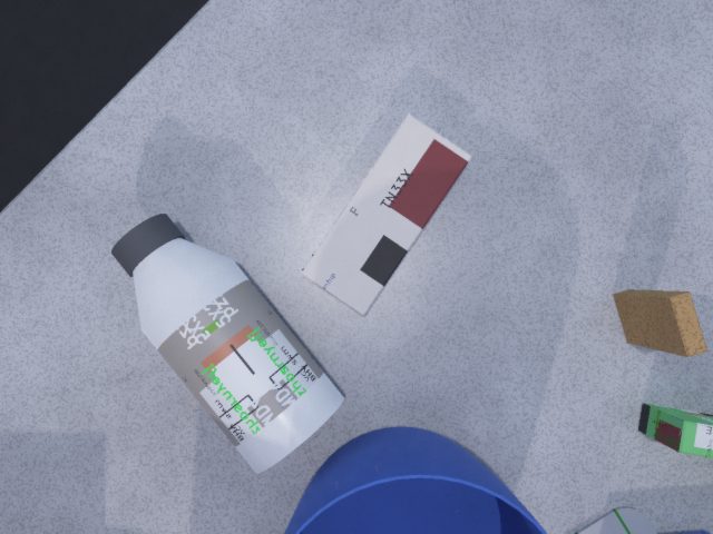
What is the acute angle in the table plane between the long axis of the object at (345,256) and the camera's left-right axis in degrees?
56 degrees.

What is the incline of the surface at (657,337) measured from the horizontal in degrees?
90 degrees.

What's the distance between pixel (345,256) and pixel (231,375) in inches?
3.0 inches.

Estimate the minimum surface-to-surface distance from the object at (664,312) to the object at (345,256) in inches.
3.8 inches.

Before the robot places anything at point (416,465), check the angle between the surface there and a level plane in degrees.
89 degrees.

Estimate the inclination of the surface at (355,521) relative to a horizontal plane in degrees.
0 degrees.

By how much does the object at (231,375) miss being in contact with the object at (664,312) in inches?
5.5 inches.

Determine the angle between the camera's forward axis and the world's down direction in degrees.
1 degree.

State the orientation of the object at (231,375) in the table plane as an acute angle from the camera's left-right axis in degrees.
51 degrees.

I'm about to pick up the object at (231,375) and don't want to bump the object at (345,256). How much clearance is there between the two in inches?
0.8 inches.

